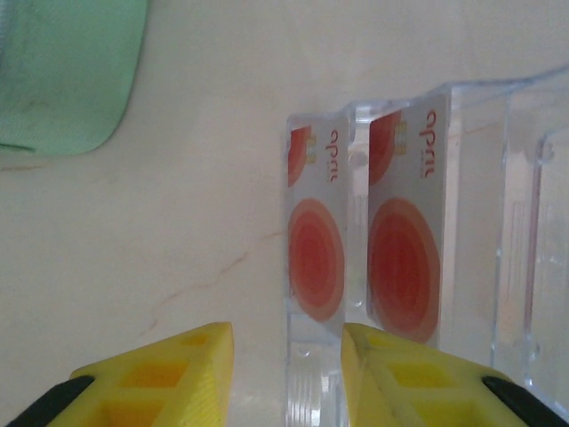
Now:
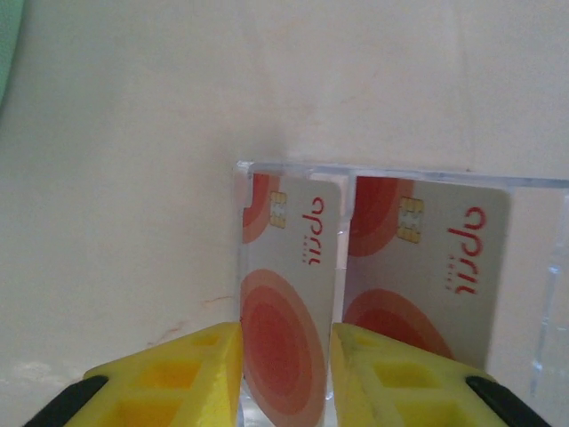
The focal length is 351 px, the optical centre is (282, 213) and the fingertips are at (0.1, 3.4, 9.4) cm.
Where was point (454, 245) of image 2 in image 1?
[423, 142]
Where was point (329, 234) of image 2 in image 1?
[342, 153]
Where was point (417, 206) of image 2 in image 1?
[403, 127]
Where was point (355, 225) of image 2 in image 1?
[372, 157]
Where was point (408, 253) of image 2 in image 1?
[401, 163]
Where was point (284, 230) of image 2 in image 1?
[315, 163]
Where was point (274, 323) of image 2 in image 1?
[312, 238]
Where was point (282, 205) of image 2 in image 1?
[313, 145]
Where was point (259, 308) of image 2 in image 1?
[302, 231]
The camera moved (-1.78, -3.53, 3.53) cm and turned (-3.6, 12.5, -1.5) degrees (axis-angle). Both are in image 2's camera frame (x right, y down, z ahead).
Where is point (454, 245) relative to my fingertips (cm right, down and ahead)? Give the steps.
Match in image 1: (423, 142)
Lens distortion: small
Without the rotation = (423, 142) rotated by (3.6, -12.5, 1.5) degrees = (343, 126)
Shift in y = 126 − 245 = -119 px
Pixels from centre = 126 − 213 = -87 px
Depth = (focal length × move down − pixels from centre × move ahead) ÷ shift = (351 × (-3.53) − (-87) × 3.53) ÷ (-119) = (-1239.03 − (-307.11)) ÷ (-119) = -931.92 ÷ (-119) = 7.8 cm
Right of the camera = (x − centre x) × depth ÷ focal length = (454 − 282) × 7.8 ÷ 351 = 3.8 cm
Down from the camera = (y − centre y) × depth ÷ focal length = (245 − 213) × 7.8 ÷ 351 = 0.7 cm
From the fingertips = (right, down, depth) − fingertips = (3.8, 0.7, 7.8) − (0.1, 3.4, 9.4) = (3.7, -2.7, -1.6) cm
Between the fingers? no
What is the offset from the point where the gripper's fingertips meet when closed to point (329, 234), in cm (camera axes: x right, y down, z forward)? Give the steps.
Match in image 1: (342, 153)
Lens distortion: small
Without the rotation = (342, 153) rotated by (3.6, -12.5, 1.5) degrees = (267, 132)
Shift in y = 132 − 234 = -102 px
Pixels from centre = 132 − 213 = -81 px
Depth = (focal length × move down − pixels from centre × move ahead) ÷ shift = (351 × (-3.53) − (-81) × 3.53) ÷ (-102) = (-1239.03 − (-285.93)) ÷ (-102) = -953.1 ÷ (-102) = 9.3 cm
Right of the camera = (x − centre x) × depth ÷ focal length = (329 − 282) × 9.3 ÷ 351 = 1.2 cm
Down from the camera = (y − centre y) × depth ÷ focal length = (234 − 213) × 9.3 ÷ 351 = 0.6 cm
From the fingertips = (right, down, depth) − fingertips = (1.2, 0.6, 9.3) − (0.1, 3.4, 9.4) = (1.1, -2.8, -0.1) cm
Between the fingers? no
